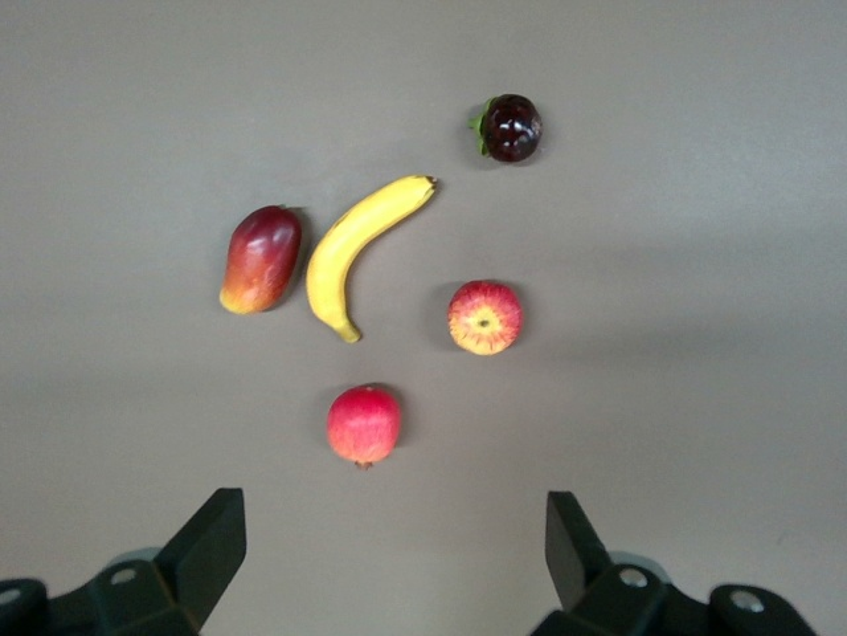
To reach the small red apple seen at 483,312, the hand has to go right.
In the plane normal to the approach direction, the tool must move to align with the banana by 3 centimetres to the left and 14 centimetres up.
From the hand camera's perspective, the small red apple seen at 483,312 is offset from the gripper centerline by 4 centimetres up.
